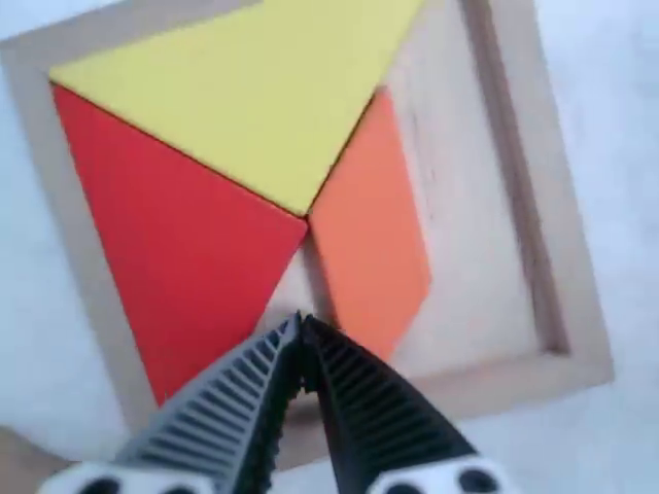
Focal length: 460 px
Q1. what depth is the square wooden tray @ (571, 300) at
(a) 4.6 inches
(b) 32.1 inches
(c) 8.8 inches
(d) 16.8 inches
A1. a

Q2. what depth is the surface at (512, 318) at
(a) 6.9 inches
(b) 4.7 inches
A2. b

Q3. What distance separates the orange parallelogram @ (370, 237) from the big yellow triangle @ (258, 93)?
(a) 2.9 inches
(b) 5.0 inches
(c) 1.7 inches
A3. c

Q4. From where this photo was taken, how far away is the surface at (434, 18)?
(a) 19.8 inches
(b) 9.3 inches
(c) 2.0 inches
(d) 4.3 inches
A4. d

Q5. Depth check: which is nearer the camera, the orange parallelogram @ (370, 237) or the surface at (243, 420)?
(a) the orange parallelogram @ (370, 237)
(b) the surface at (243, 420)
A5. b

